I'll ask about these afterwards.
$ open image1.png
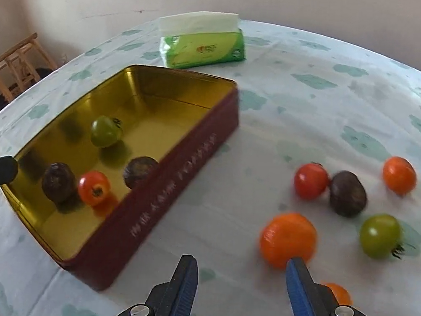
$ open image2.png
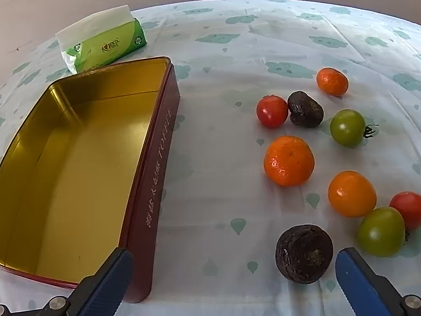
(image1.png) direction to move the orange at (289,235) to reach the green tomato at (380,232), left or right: right
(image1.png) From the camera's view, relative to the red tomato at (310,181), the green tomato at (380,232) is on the right.
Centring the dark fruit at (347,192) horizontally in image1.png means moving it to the left.
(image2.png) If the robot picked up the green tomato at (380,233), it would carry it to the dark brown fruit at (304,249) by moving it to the left in the frame.
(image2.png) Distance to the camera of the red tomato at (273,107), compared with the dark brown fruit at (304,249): farther.
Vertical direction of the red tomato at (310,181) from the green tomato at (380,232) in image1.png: up
